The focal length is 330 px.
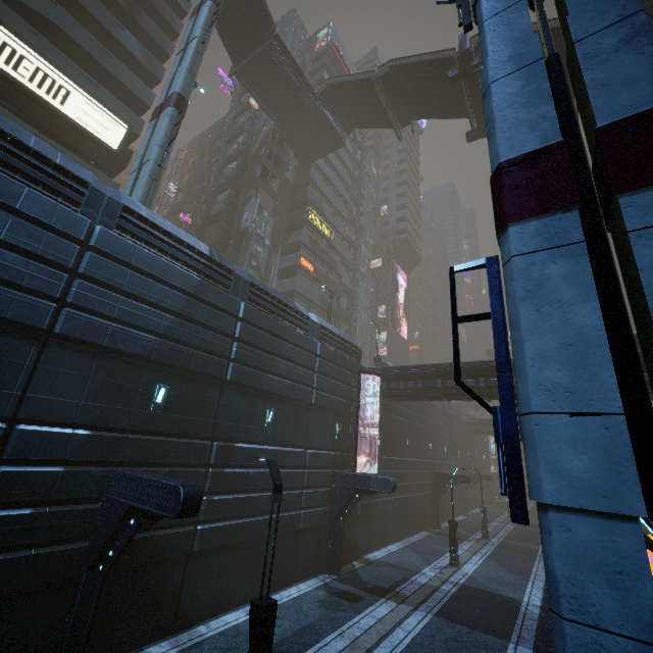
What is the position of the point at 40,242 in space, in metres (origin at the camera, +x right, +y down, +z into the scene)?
(-7.74, -2.28, 8.83)

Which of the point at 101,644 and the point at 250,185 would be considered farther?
the point at 250,185

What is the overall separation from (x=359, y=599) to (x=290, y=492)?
210 inches

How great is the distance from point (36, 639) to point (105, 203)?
11993mm

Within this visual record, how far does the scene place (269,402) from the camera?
15531mm

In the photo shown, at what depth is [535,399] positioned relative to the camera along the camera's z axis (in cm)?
363

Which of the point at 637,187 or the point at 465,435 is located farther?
the point at 465,435

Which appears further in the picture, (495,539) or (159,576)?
(495,539)

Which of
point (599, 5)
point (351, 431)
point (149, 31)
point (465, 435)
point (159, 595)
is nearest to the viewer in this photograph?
point (599, 5)

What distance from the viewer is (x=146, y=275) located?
1132 centimetres

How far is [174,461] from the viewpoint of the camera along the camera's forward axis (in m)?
11.1

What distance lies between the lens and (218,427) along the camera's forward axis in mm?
13008

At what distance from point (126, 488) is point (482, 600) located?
55.2 feet

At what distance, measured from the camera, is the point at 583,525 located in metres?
3.12

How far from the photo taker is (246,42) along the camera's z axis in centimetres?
2878

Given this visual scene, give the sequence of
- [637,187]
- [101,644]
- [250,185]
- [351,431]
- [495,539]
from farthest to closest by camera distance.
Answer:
[250,185] > [495,539] > [351,431] > [101,644] > [637,187]

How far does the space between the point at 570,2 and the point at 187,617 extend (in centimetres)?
1825

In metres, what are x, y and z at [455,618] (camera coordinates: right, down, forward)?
(5.32, 12.04, 13.45)

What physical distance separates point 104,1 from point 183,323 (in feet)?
94.1

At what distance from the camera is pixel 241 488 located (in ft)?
43.5

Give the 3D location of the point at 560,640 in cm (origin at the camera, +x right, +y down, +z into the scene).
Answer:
(215, 288, 299)

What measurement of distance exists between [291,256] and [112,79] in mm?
19559

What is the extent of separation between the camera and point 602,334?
3494 millimetres
